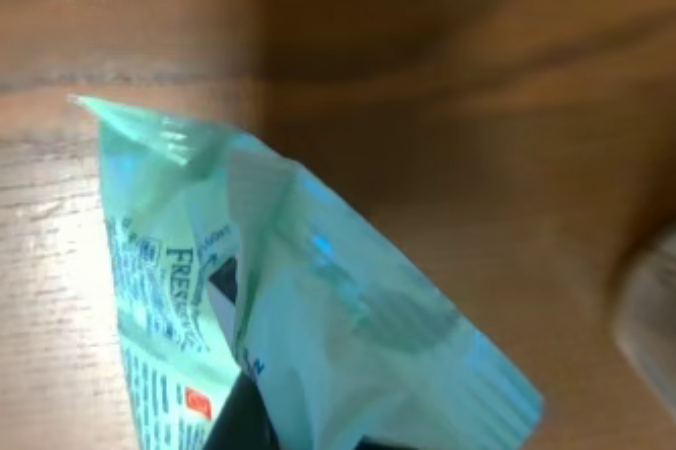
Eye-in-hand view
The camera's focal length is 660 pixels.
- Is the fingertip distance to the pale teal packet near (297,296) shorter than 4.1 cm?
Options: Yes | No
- Yes
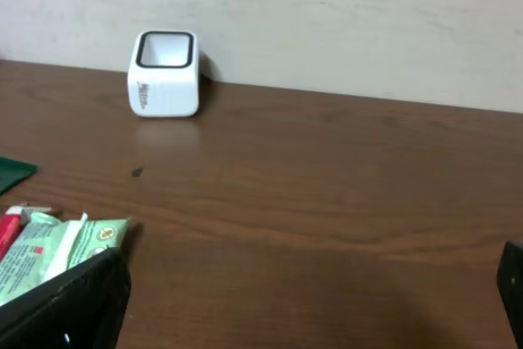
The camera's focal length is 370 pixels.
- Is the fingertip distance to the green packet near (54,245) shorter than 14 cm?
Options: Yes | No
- No
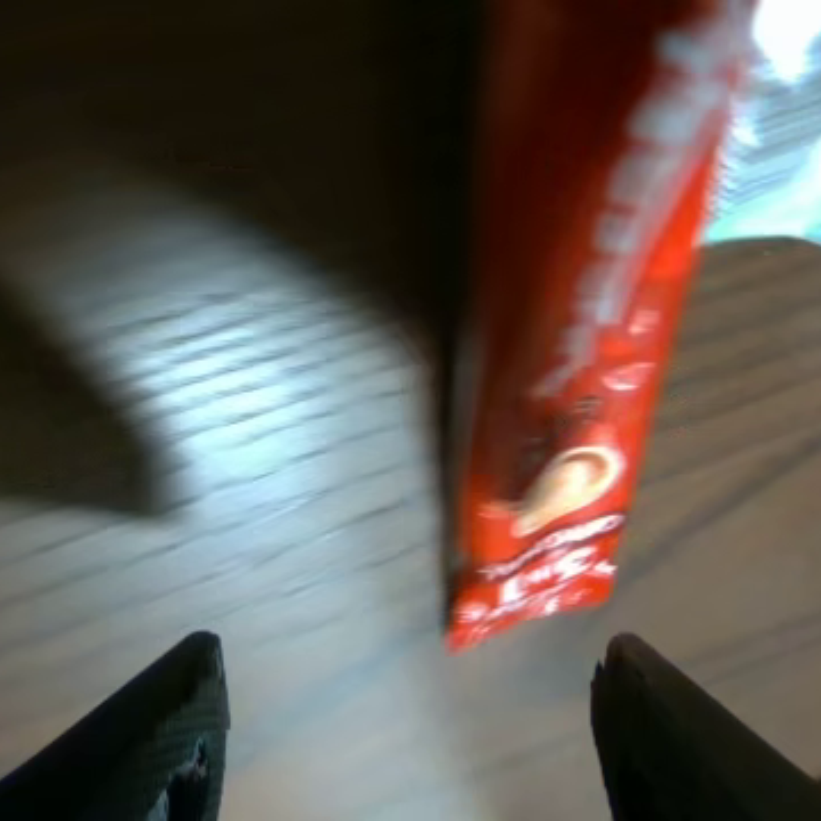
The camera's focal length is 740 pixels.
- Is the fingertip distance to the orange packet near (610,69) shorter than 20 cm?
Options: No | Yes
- Yes
